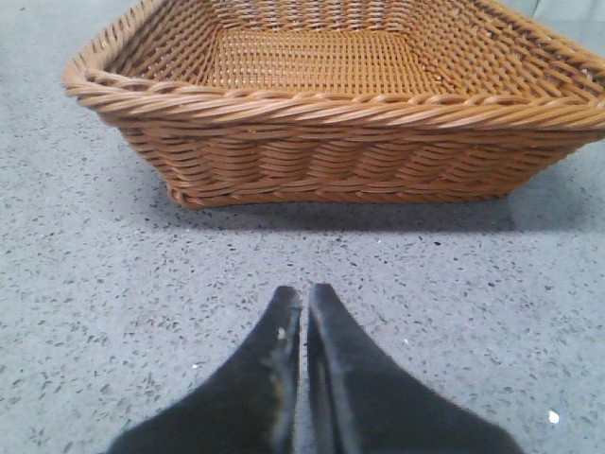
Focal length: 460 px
Has the spot at (30, 78) got more than 20 inches of space between it and the camera? (Y/N) Answer: N.
Has the spot at (261, 182) got more than 18 inches of space between it and the camera? (Y/N) Answer: N.
Has the spot at (97, 53) got more than 4 inches of space between it and the camera? (Y/N) Answer: Y.
Has the spot at (470, 364) got more than 12 inches of space between it and the camera? (Y/N) Answer: N.
Has the spot at (163, 33) got more than 5 inches of space between it and the camera? (Y/N) Answer: Y.
Has the spot at (417, 305) got more than 4 inches of space between it and the camera? (Y/N) Answer: Y.
What's the depth to the spot at (566, 67)? Don't use digits. Answer: Nine inches.
